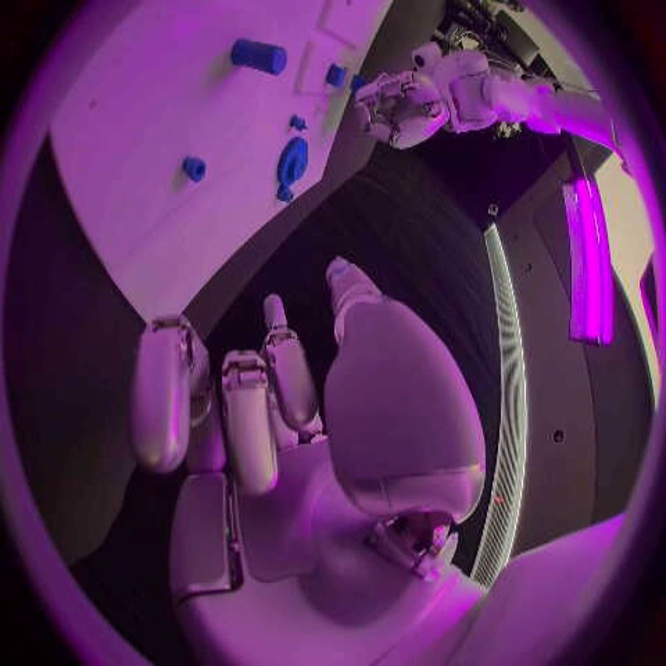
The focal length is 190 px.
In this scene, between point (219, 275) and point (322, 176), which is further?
point (322, 176)

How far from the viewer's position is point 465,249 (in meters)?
1.512

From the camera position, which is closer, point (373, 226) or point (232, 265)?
point (232, 265)

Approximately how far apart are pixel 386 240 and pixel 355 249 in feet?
0.858

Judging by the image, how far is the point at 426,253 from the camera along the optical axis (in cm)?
123.9

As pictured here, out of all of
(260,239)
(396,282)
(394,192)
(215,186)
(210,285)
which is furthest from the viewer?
(394,192)

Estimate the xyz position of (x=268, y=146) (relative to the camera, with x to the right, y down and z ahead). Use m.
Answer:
(-0.070, -0.172, 0.168)

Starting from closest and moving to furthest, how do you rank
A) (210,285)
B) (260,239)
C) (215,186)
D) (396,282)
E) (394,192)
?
(215,186)
(210,285)
(260,239)
(396,282)
(394,192)

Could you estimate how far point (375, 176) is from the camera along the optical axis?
1410 millimetres

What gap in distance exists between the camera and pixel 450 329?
1.061m

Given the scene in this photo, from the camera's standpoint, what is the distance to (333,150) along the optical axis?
33.7cm

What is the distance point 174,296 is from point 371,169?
1810mm

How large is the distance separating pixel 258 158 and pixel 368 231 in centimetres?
107.8

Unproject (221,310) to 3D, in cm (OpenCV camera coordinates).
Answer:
(-19.1, -3.2, 29.7)

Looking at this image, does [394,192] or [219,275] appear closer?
[219,275]

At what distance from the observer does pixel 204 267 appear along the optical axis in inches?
7.56

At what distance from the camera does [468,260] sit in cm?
145.4

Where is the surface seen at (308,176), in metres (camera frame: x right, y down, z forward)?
(-0.040, -0.240, 0.310)

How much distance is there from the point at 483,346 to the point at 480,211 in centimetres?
202.3

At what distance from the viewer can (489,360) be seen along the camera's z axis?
1111 mm

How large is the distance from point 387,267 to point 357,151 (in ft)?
2.163

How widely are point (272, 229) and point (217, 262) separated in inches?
5.68

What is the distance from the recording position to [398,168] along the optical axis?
1.644 metres
